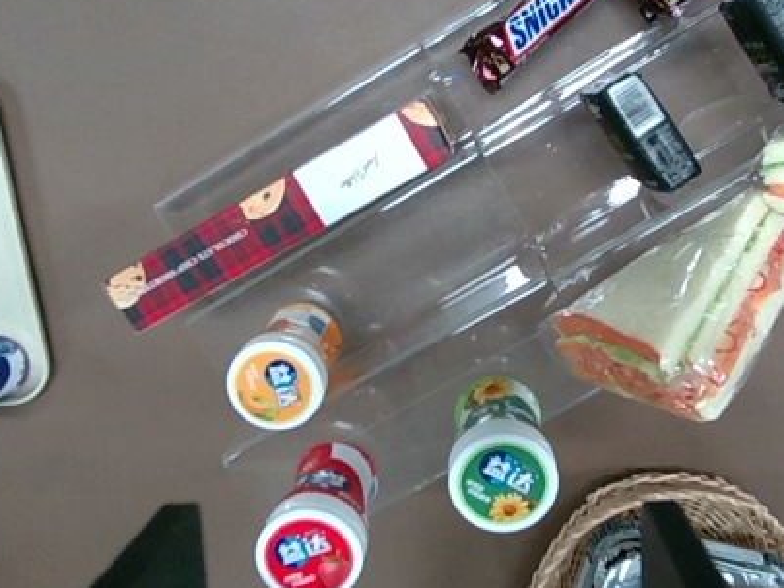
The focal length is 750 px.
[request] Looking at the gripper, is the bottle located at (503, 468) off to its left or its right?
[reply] Right
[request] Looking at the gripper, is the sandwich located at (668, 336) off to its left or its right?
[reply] Right
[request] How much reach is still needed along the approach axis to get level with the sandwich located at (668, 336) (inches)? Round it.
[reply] Approx. 7 inches
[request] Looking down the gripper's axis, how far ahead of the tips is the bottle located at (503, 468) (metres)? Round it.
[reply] Approx. 0.20 metres
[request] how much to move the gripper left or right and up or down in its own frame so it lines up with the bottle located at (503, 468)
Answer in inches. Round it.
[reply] 1 inch to the right, 3 inches down
